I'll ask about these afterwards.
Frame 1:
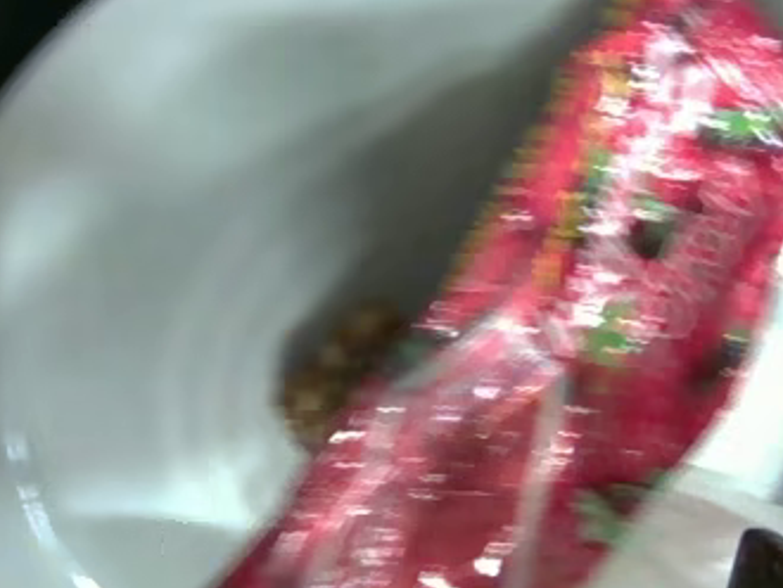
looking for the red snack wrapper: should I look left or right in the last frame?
right
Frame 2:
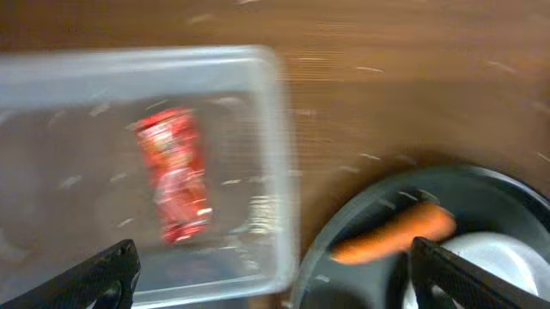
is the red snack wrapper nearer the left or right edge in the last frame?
left
